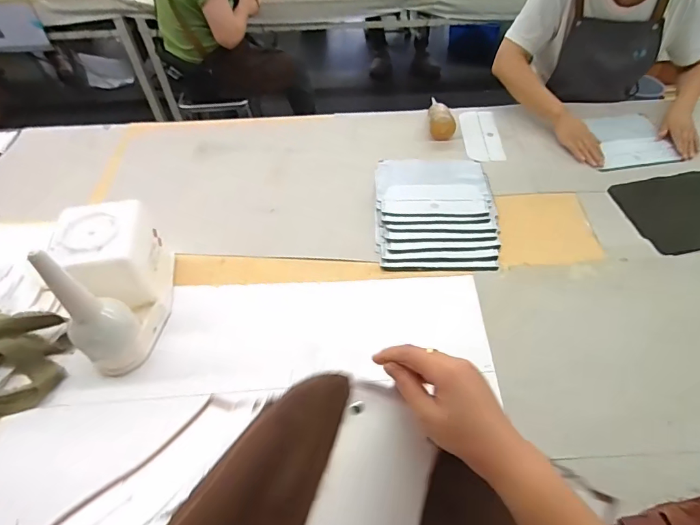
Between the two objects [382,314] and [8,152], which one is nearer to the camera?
[382,314]

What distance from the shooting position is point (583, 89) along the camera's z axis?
119.9cm

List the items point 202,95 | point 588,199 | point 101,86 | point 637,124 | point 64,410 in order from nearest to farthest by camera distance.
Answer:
point 64,410, point 588,199, point 637,124, point 202,95, point 101,86

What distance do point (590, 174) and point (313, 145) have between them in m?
0.717

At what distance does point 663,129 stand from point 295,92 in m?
1.695

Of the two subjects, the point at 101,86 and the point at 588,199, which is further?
the point at 101,86

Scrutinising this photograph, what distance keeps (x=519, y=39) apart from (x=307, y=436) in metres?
1.216

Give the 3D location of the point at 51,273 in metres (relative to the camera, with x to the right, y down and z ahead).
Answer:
(-0.401, 0.015, 0.618)

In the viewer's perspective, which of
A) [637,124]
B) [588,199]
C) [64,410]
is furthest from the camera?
[637,124]

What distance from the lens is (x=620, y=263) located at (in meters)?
0.798

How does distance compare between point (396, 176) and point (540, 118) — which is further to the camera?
point (540, 118)

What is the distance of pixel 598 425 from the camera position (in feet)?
2.110

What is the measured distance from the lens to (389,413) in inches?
14.51

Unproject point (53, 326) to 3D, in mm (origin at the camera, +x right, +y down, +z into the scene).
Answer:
(-508, 110, 790)

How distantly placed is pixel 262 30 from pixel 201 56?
555mm

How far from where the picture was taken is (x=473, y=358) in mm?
736

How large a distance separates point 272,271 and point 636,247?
0.769m

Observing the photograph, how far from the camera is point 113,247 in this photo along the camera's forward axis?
709mm

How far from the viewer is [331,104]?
2.304 meters

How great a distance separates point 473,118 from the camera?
3.886ft

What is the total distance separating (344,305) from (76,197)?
721 millimetres

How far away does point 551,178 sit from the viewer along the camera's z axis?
1037 millimetres

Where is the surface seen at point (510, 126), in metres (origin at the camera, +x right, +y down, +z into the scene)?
(0.447, -0.376, 1.154)
